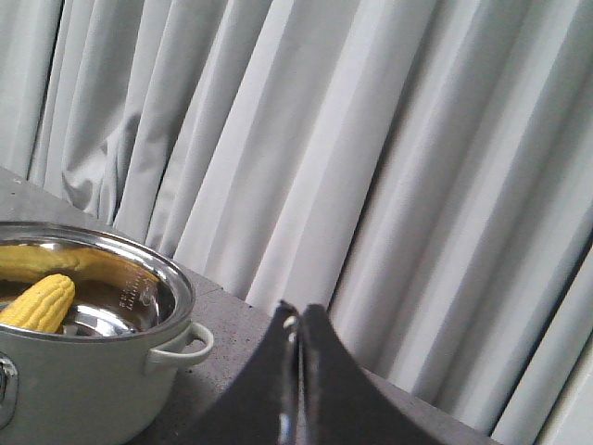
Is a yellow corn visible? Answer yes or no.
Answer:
yes
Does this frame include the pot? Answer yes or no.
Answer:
yes
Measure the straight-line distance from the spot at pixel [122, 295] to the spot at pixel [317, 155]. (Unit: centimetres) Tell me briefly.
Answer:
Approximately 38.0 cm.
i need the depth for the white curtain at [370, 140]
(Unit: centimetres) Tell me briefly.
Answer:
Looks like 73.3 cm.
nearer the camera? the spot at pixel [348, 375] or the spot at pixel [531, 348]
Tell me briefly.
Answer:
It looks like the spot at pixel [348, 375] is nearer.
